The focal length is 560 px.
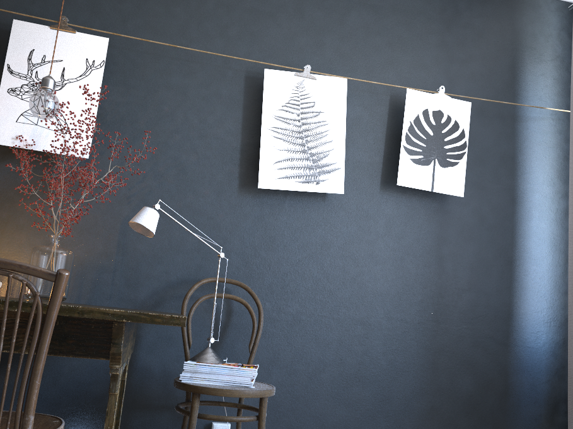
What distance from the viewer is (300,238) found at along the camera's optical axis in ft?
9.85

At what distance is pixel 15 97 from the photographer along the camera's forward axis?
2.72m

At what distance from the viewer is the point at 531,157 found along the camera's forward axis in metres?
3.39

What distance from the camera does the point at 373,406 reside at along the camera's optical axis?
2937 millimetres

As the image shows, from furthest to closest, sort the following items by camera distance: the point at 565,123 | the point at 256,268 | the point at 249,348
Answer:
the point at 565,123
the point at 256,268
the point at 249,348

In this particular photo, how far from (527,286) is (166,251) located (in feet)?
6.79

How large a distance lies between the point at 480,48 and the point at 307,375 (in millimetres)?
2213

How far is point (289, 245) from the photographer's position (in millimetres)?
2981

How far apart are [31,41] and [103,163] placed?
678 mm

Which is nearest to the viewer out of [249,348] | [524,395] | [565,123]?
[249,348]

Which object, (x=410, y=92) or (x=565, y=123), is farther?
(x=565, y=123)

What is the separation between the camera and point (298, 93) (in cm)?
303

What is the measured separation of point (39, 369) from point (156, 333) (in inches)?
56.9

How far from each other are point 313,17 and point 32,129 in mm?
1642

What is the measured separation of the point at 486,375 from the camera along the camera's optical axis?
3.10 metres

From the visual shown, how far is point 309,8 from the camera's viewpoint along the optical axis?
3236 mm

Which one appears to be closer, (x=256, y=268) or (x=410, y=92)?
(x=256, y=268)

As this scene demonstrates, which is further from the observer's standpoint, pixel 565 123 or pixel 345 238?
pixel 565 123

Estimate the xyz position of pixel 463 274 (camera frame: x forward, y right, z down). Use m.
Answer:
(3.17, 1.01, 0.34)

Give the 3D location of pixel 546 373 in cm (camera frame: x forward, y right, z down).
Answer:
(318, 149, 91)

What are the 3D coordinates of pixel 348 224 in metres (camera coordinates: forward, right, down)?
(3.07, 0.34, 0.06)

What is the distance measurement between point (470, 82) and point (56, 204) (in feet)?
8.03

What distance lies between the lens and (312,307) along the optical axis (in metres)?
2.95
